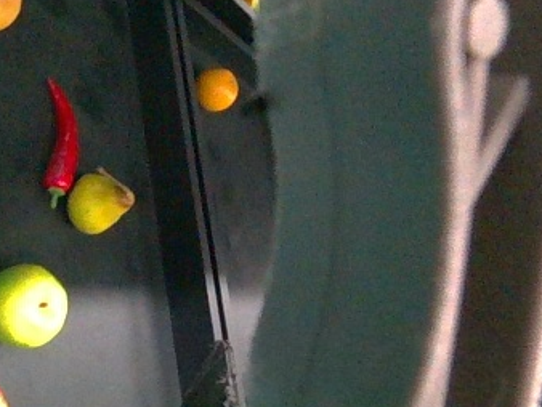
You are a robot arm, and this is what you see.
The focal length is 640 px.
Depth of the spot at (x=76, y=194) from the viewer?
A: 2.70 meters
B: 5.24 meters
C: 1.39 meters
D: 0.71 meters
D
Depth of the spot at (x=64, y=85) from the viewer?
A: 0.78 meters
B: 0.46 meters
A
Depth of the spot at (x=122, y=286) from the viewer?
A: 0.79 meters
B: 1.71 meters
C: 1.17 meters
D: 0.54 meters
A
Depth of the spot at (x=130, y=64) from the viewer?
A: 0.44 meters
B: 0.96 meters
C: 0.21 meters
D: 2.07 meters
B
Depth of the spot at (x=47, y=318) from the viewer?
A: 0.56 meters
B: 0.27 meters
A
Depth of the spot at (x=100, y=348) from the viewer?
A: 0.45 meters
B: 0.72 meters
B
How far from the camera would you say the spot at (x=77, y=130) is?
A: 1.68 meters
B: 2.46 meters
C: 1.14 meters
D: 0.78 meters
D
